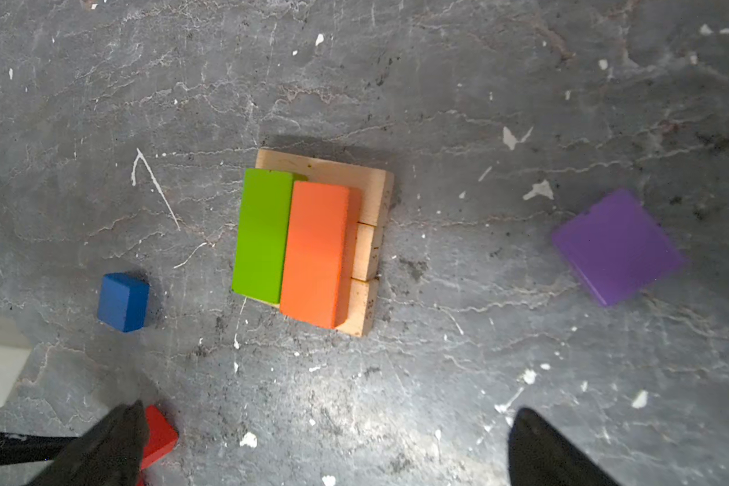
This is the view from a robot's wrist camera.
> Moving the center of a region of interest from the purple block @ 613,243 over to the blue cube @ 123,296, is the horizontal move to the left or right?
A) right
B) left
B)
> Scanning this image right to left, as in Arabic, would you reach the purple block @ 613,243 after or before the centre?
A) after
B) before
B)
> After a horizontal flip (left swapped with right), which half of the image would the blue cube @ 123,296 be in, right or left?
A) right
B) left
A)
